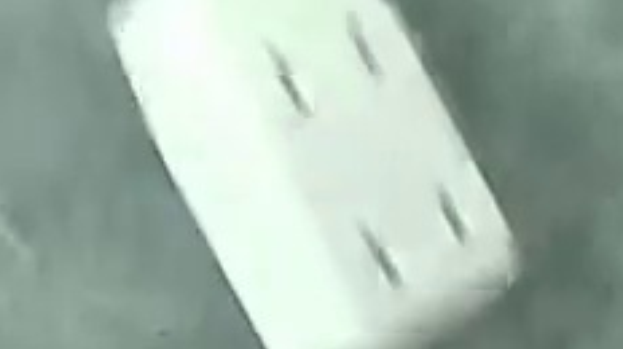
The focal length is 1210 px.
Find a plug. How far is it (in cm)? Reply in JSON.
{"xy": [323, 167], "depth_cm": 14.1}
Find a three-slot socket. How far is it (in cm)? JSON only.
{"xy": [299, 97], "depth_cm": 14.1}
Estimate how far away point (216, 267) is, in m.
0.16
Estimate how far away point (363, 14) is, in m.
0.15
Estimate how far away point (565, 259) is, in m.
0.17
